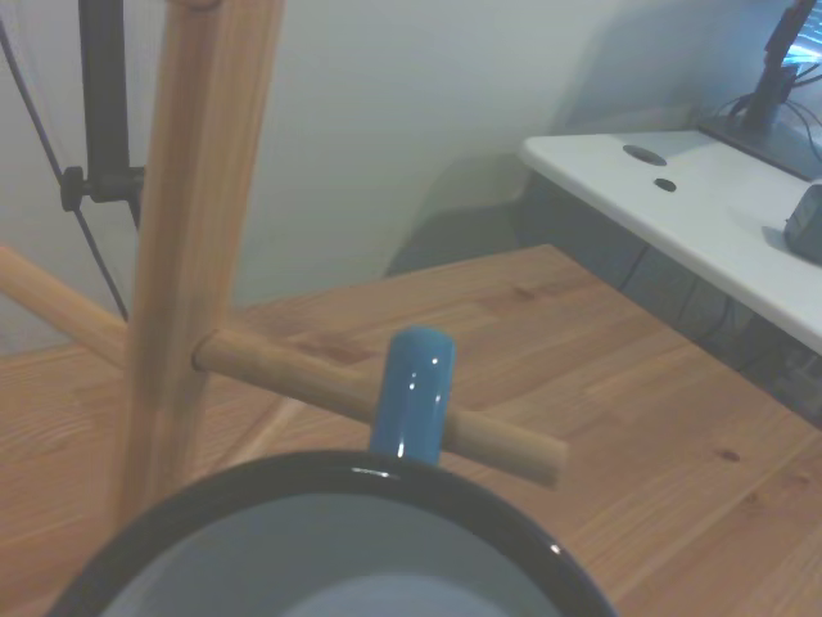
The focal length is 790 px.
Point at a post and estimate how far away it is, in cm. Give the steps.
Pixel: (218, 45)
Endpoints: (139, 255), (233, 267)
Size in pixels = sqrt((233 - 139)^2 + (267 - 255)^2) = 95 px
Real size: about 1.7 cm
Distance from the camera = focal length * real size / size in pixels = 790 * 1.7 / 95 = 14.1 cm
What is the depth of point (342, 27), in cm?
84.2
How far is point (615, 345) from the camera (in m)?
0.685
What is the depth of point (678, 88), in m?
1.365
